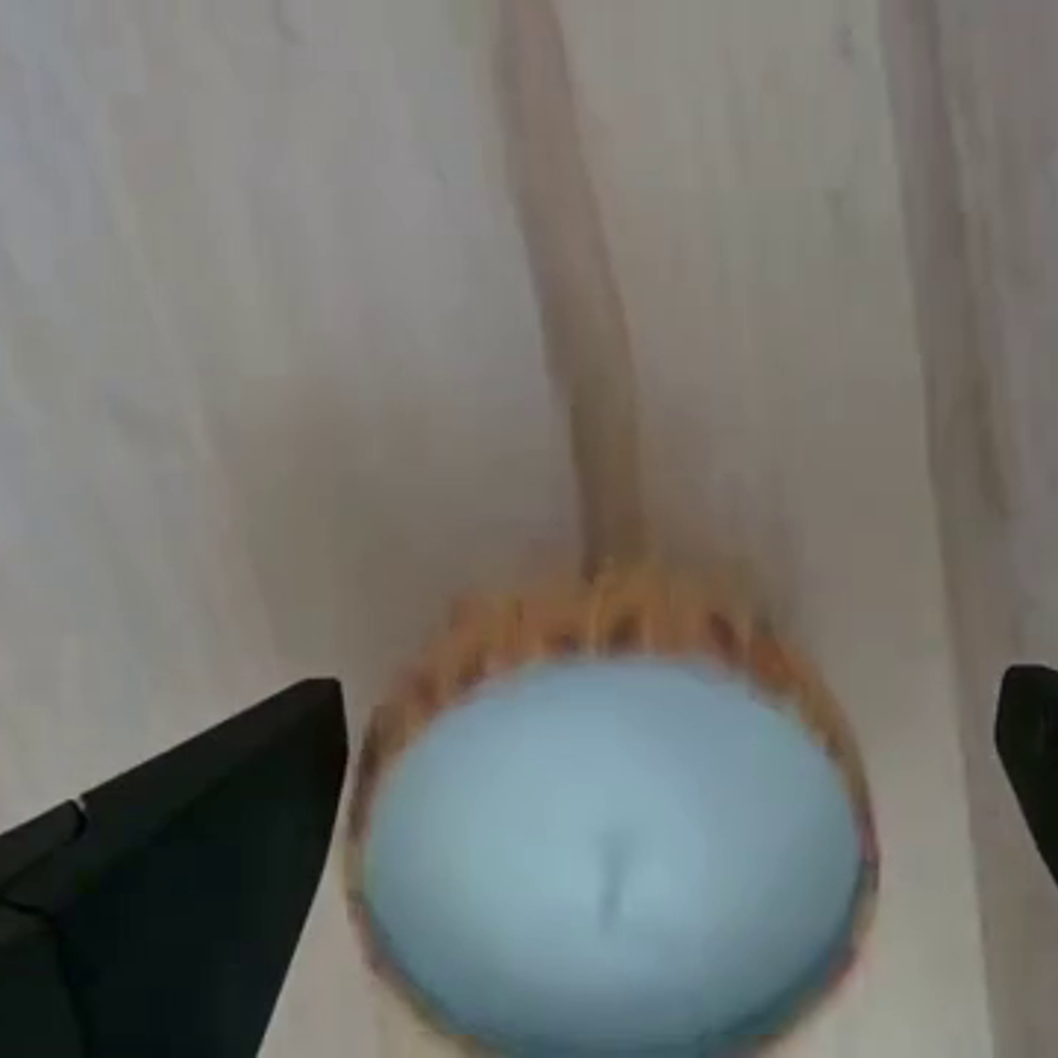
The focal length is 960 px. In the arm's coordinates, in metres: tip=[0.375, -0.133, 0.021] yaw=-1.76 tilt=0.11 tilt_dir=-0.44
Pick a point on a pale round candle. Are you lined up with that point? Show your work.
Pale round candle: at (609, 853)
Where the gripper would land: (665, 704)
Offset right in the image ~ -0.006 m
Offset up in the image ~ -0.015 m
Image right, in the arm's axes = (cos(yaw), sin(yaw)) = (cos(-1.76), sin(-1.76)) = (-0.188, -0.982)
Image up, in the arm's axes = (-sin(yaw), cos(yaw)) = (0.982, -0.188)
Move = offset right * image right + offset up * image up = -0.006 * (-0.188, -0.982) + (-0.015) * (0.982, -0.188) = (-0.014, 0.009) m
Target = tip + move = (0.375, -0.133) + (-0.014, 0.009) = (0.361, -0.124) m
Length of the move = sqrt((-0.014)**2 + 0.009**2) = 0.017 m
Lined up (within 0.02 m)? 0.017 < 0.02, so yes
